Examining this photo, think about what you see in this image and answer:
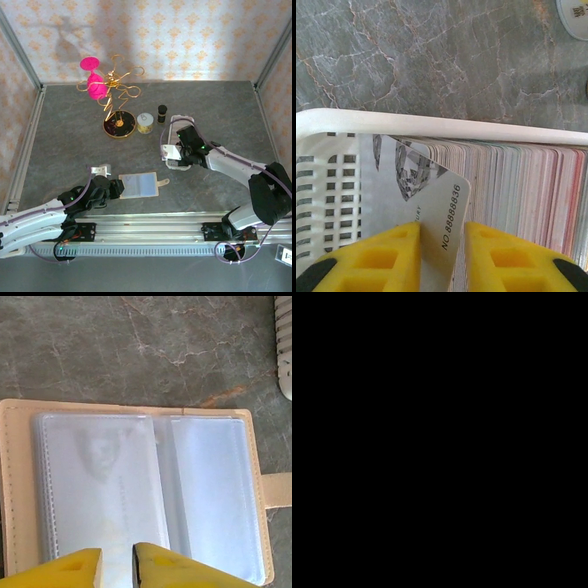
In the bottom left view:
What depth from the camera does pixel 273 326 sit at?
279 mm

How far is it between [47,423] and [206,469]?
0.093m

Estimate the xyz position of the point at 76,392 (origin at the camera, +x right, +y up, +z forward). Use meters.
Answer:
(-0.030, 0.021, 0.150)

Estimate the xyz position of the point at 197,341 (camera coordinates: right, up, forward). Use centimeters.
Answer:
(3.0, 6.0, 21.2)

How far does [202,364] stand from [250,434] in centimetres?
5.2

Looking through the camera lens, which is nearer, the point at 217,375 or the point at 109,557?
the point at 109,557

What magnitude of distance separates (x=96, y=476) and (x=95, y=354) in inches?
2.35

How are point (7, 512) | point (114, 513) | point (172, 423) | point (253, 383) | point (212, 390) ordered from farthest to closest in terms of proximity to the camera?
point (253, 383) → point (212, 390) → point (172, 423) → point (114, 513) → point (7, 512)

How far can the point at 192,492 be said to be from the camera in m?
0.176

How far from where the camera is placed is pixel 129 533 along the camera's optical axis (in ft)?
0.469

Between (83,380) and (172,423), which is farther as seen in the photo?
(172,423)

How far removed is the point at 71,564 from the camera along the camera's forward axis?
7.9 centimetres

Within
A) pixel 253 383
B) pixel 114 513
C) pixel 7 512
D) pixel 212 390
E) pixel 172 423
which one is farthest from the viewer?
pixel 253 383

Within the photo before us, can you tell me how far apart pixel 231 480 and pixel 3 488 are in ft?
0.419

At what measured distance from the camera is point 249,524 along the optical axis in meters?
0.205

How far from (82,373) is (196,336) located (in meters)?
0.089

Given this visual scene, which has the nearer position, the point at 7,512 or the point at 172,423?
the point at 7,512

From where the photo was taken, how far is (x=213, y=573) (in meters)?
0.075

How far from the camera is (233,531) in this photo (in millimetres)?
194

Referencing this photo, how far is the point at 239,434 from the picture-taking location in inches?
8.28

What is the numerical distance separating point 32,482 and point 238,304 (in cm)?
20.0

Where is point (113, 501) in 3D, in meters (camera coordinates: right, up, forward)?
(-0.013, -0.024, 0.140)

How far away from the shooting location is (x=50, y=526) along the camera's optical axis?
121mm
